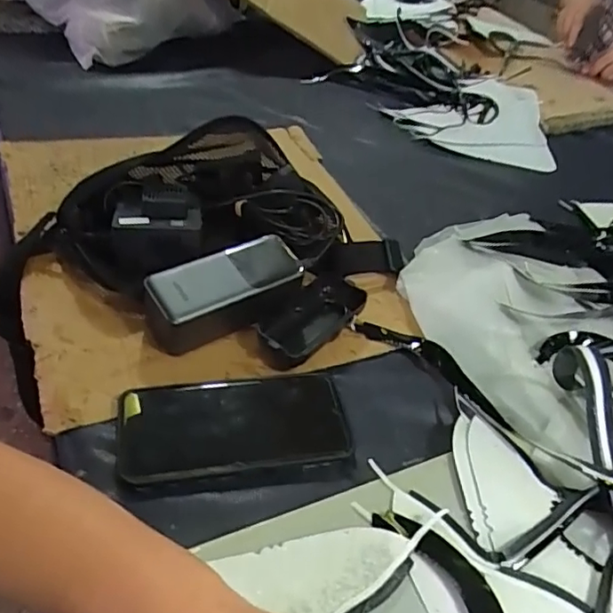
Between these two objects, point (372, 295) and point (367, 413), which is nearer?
point (367, 413)

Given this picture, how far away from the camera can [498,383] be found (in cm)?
47.4

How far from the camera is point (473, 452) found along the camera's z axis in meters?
0.40

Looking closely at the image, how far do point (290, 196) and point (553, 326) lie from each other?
28.6 centimetres

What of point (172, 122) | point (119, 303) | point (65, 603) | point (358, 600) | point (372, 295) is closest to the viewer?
point (65, 603)

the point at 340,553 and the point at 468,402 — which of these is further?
the point at 468,402

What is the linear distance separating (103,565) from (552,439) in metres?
0.33

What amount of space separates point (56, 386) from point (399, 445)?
26.6 centimetres

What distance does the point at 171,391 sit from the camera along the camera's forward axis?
1.398ft

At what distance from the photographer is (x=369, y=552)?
334mm

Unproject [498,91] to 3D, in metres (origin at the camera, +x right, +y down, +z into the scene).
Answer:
(0.309, -0.346, 0.897)

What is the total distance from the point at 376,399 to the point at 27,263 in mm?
348

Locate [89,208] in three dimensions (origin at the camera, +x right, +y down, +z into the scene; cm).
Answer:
(-22.4, -10.1, 57.6)

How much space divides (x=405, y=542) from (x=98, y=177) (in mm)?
468

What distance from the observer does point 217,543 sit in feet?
1.10

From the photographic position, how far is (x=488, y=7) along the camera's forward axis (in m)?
1.17

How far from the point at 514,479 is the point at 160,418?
25.4cm

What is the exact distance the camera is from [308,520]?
35.2 centimetres

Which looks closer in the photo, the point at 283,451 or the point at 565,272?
the point at 283,451

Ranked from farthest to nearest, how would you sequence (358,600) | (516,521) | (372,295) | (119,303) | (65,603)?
(372,295) > (119,303) > (516,521) > (358,600) > (65,603)

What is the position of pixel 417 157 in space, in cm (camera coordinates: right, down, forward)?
(15.4, -20.6, 77.3)

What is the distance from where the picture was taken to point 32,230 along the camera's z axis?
1.810 ft

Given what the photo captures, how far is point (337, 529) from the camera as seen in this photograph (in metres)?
0.34
